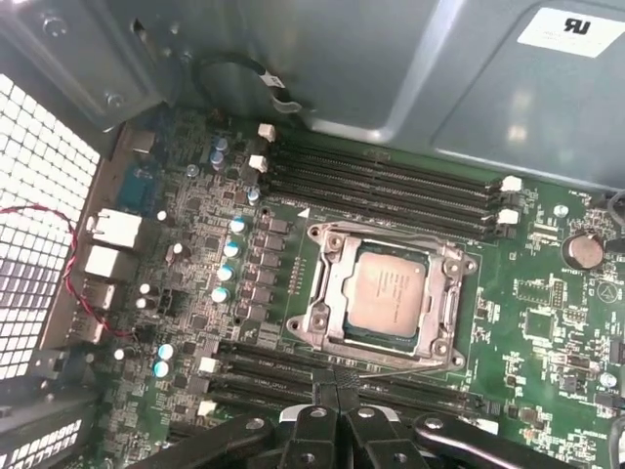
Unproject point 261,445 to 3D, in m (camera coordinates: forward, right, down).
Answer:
(0.102, -0.014, 0.055)

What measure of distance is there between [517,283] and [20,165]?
0.260m

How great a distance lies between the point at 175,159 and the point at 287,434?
7.45 inches

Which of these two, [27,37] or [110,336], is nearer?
[27,37]

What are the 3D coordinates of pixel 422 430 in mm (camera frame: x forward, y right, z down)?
(104, 30, 52)

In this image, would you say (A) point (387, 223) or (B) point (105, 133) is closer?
(B) point (105, 133)

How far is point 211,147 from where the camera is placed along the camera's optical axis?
247 mm

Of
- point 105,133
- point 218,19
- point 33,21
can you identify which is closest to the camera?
point 33,21

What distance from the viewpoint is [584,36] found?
0.456 feet

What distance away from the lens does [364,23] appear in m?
0.160

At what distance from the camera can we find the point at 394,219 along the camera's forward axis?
237 millimetres

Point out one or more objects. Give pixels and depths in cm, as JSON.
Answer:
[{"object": "cpu", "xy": [390, 289], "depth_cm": 22.2}, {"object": "green motherboard", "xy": [547, 313], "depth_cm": 23.0}, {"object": "metal-framed socket", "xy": [327, 283], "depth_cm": 22.5}]

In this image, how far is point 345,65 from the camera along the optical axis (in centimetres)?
18.9

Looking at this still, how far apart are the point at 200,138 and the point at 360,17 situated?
5.16 inches

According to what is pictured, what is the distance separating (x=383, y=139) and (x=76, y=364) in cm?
22.1

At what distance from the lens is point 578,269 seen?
23.5cm

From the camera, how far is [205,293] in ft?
0.745

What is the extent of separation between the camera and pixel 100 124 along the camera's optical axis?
18.9 cm
